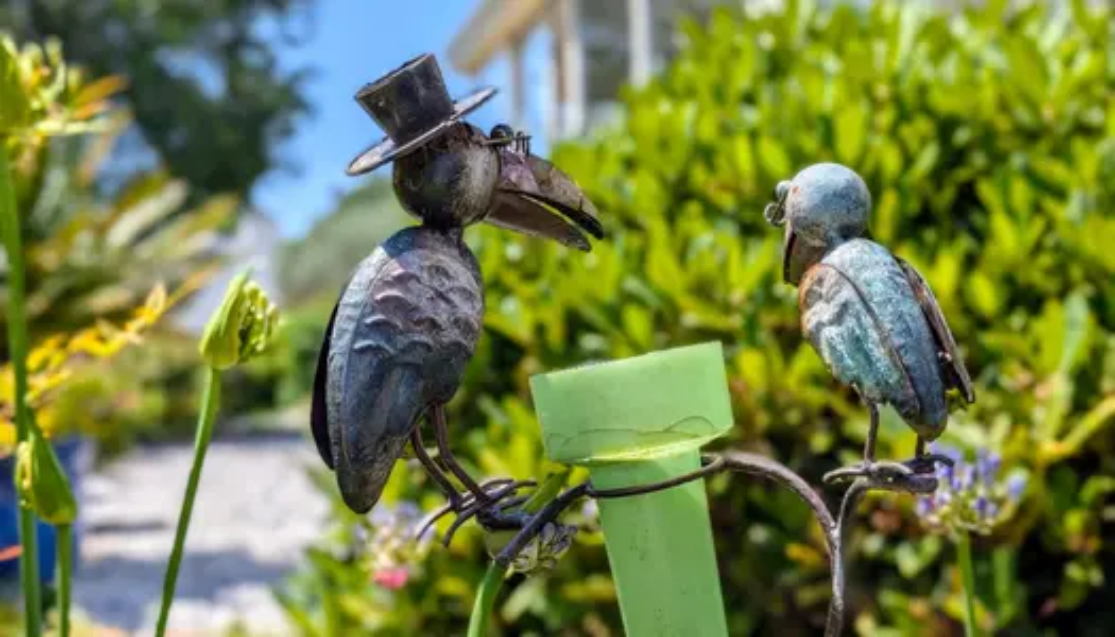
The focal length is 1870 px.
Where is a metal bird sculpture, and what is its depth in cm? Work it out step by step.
Pixel: (425, 285)
Opposite edges: (366, 510), (481, 90)
Span in pixels = sqrt((481 - 366)**2 + (510 - 90)**2) = 435 px
True span ~ 13.9 cm
Depth = focal length * true span / span in pixels = 1870 * 13.9 / 435 = 59.8 cm
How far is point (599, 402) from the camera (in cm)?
61.8
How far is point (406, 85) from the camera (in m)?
0.598
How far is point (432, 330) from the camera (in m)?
0.591
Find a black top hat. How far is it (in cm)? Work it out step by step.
Pixel: (410, 111)
Opposite edges: (347, 170), (491, 88)
Span in pixels = sqrt((491 - 347)**2 + (170 - 88)**2) = 166 px
True span ~ 5.4 cm
Depth = focal length * true span / span in pixels = 1870 * 5.4 / 166 = 60.8 cm
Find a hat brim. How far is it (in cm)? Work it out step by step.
Pixel: (419, 141)
Opposite edges: (345, 173), (493, 92)
Span in pixels = sqrt((493 - 345)**2 + (173 - 92)**2) = 169 px
True span ~ 5.5 cm
Depth = focal length * true span / span in pixels = 1870 * 5.5 / 169 = 60.9 cm
